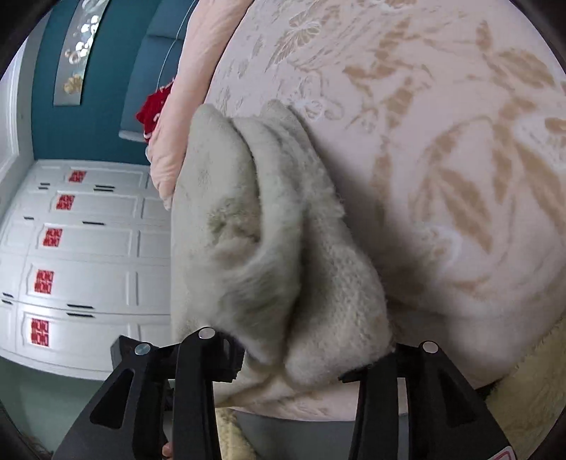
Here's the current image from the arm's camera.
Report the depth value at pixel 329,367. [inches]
Close to 2.9 in.
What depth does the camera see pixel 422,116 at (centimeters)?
It's roughly 8.1 cm from the lens.
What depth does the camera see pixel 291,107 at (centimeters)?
18.4 cm or so.
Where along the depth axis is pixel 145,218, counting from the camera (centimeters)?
Maybe 163.9 cm.
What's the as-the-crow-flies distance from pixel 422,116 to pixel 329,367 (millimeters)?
Close to 122 mm.
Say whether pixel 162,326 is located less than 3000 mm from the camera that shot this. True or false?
True
